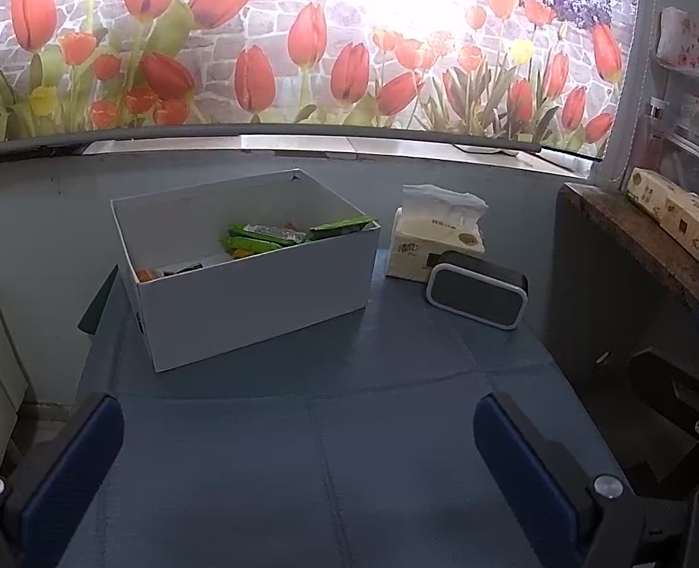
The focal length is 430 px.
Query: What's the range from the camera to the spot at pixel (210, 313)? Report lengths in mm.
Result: About 419 mm
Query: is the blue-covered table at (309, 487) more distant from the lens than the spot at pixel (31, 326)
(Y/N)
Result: N
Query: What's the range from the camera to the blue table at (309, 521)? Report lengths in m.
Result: About 0.317 m
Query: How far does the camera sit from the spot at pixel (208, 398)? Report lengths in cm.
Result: About 40.6 cm
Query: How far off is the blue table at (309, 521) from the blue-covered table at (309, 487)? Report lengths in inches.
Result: About 1.4 in
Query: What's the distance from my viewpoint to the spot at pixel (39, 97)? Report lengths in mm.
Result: About 473 mm
